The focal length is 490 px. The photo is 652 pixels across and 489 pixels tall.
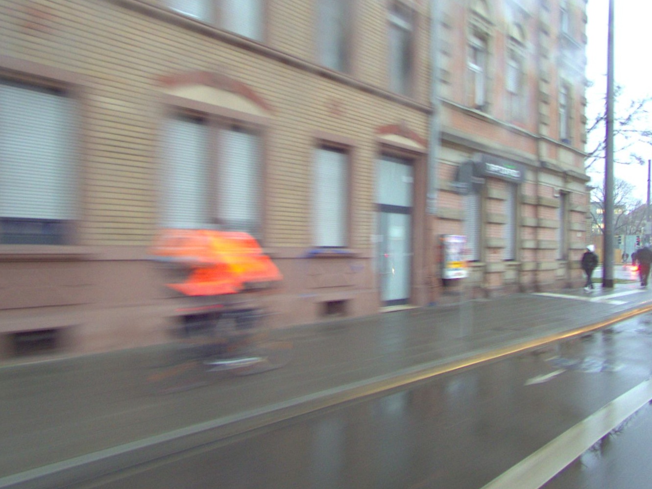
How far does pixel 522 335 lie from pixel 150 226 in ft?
20.9

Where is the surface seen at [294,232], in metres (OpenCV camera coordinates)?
(-0.57, -0.21, 8.62)

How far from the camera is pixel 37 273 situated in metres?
5.56

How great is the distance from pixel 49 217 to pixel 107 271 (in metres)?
0.96

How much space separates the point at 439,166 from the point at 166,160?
7278 mm

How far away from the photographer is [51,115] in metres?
5.84

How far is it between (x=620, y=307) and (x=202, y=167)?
11.3m

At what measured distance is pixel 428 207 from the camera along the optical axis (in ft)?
38.4

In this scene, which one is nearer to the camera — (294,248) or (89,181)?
(89,181)

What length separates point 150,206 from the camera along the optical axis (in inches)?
261

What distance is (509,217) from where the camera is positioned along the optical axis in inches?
580

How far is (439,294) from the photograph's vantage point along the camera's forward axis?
11707 millimetres

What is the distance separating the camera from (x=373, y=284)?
33.6ft

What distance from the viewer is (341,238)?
9.79 metres

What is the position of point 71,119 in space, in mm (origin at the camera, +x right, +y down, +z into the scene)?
(-3279, -1547, 6018)

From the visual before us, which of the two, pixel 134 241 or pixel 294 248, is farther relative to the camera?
pixel 294 248

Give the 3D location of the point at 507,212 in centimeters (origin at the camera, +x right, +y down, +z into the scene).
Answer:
(518, -89, 1450)

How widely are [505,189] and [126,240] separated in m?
11.3

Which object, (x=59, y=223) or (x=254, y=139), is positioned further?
(x=254, y=139)

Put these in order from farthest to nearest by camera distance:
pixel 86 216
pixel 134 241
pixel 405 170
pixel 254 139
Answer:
1. pixel 405 170
2. pixel 254 139
3. pixel 134 241
4. pixel 86 216

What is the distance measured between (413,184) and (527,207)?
228 inches

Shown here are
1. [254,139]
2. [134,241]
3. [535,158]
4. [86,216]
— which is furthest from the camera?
[535,158]

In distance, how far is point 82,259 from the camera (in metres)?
5.95
